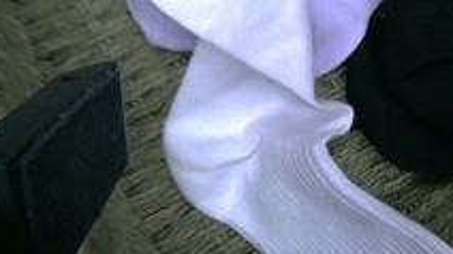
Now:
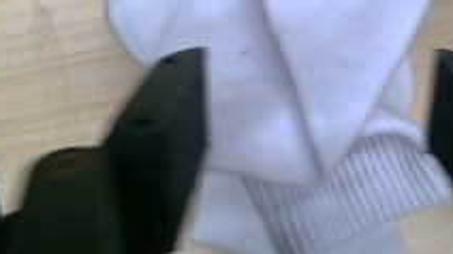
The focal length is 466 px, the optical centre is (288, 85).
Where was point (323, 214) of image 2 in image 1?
out of view
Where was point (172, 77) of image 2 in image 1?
on the gripper
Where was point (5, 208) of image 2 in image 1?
out of view
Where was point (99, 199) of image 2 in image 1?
on the gripper
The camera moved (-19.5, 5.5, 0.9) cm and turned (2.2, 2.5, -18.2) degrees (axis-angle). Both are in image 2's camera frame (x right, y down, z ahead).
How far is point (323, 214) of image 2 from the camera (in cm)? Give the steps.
Match in image 1: out of view, so can't triangulate
Depth by eye ≈ 16.4 cm
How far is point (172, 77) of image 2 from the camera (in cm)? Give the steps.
Match in image 1: it moves with the camera, so can't triangulate
Depth by eye ≈ 9.0 cm
